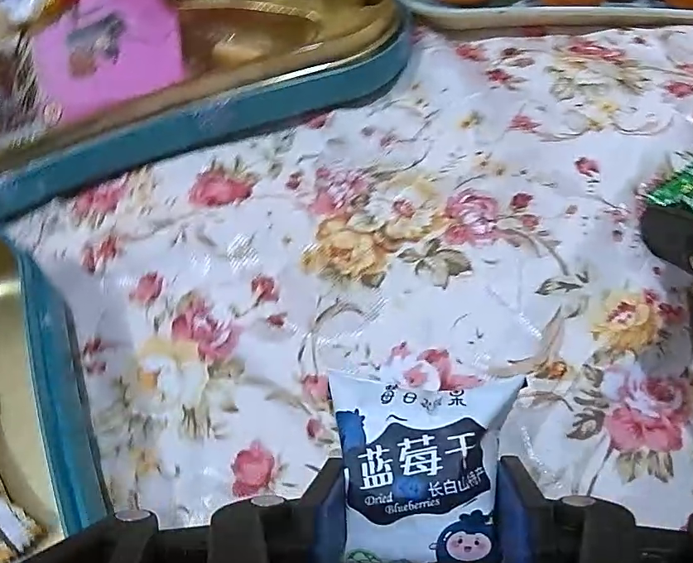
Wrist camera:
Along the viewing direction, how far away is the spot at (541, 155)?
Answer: Looks like 235 millimeters.
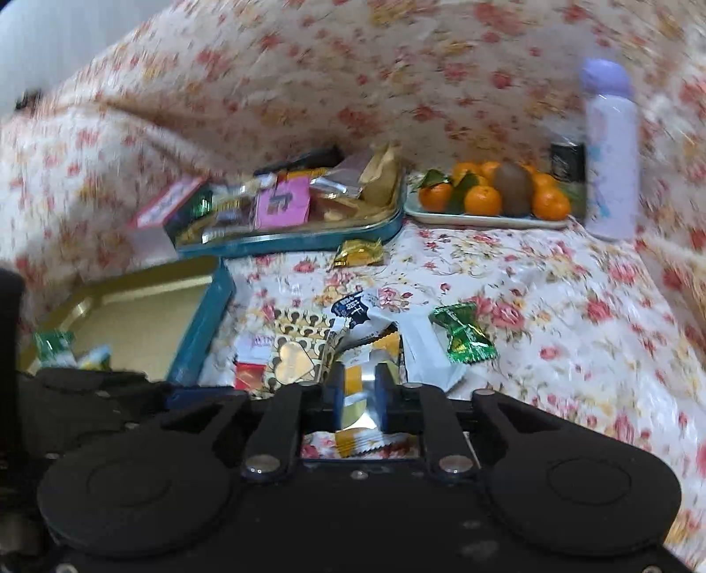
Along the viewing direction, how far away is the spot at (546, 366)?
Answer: Looks like 190 millimeters.
